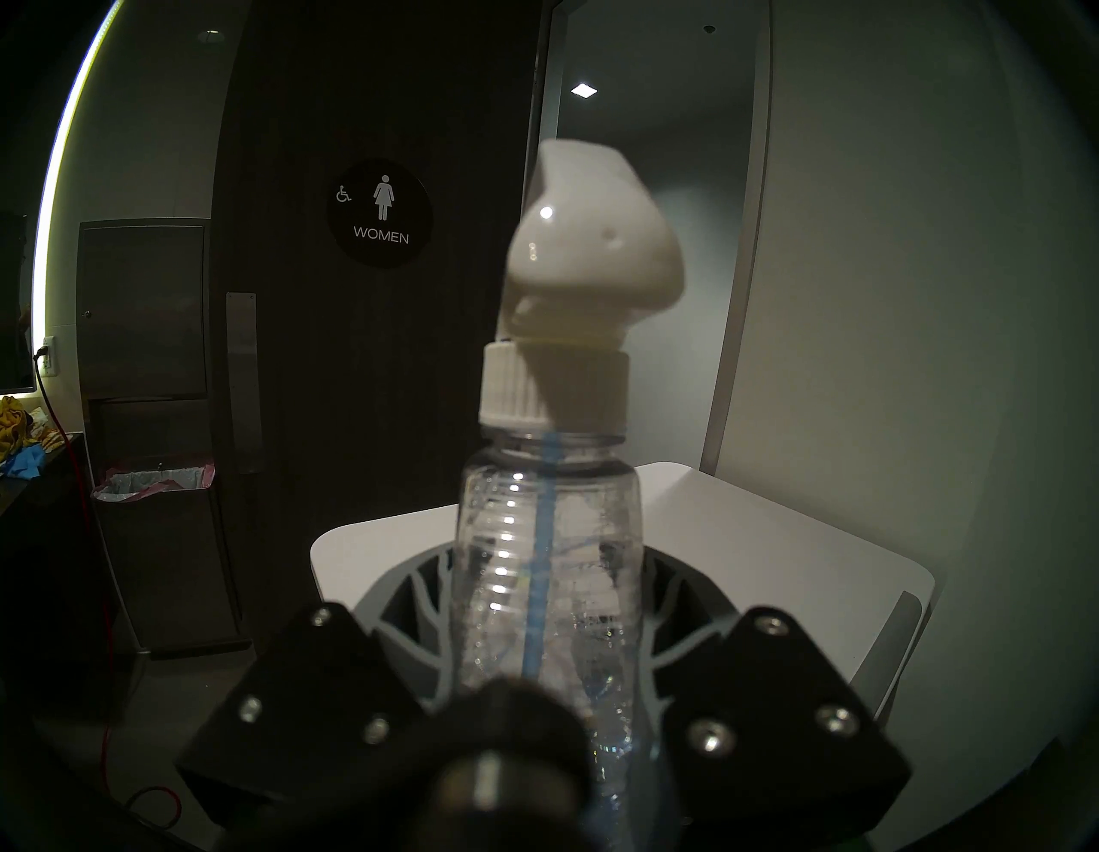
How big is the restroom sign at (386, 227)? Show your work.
Physical size: about 30.0 cm
Endpoints: (355, 165), (404, 263)
Size in pixels = sqrt((404 - 355)^2 + (263 - 165)^2) = 110 px
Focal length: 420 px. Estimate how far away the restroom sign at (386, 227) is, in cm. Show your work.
Depth = focal length * physical size / size in pixels = 420 * 30.0 / 110 = 114.5 cm
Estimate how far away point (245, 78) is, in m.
0.812
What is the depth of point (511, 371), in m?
0.092
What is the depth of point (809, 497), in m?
0.645
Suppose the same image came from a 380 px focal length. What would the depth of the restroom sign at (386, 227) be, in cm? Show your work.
Depth = focal length * physical size / size in pixels = 380 * 30.0 / 110 = 103.6 cm
